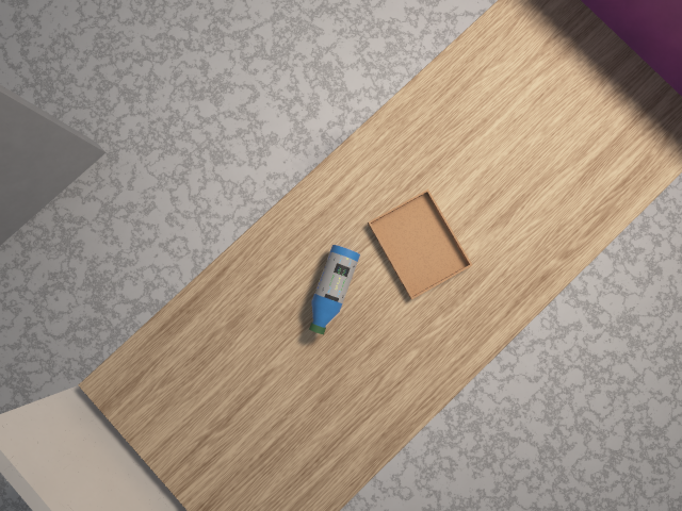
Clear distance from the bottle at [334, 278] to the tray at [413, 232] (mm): 47 millimetres
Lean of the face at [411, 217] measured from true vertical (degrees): 90°
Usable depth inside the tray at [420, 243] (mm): 13 millimetres
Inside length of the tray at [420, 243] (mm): 166 millimetres
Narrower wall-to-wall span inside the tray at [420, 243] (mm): 129 millimetres
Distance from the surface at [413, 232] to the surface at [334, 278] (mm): 191 millimetres
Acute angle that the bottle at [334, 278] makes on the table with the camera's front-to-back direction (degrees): 19°
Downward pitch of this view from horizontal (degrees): 85°
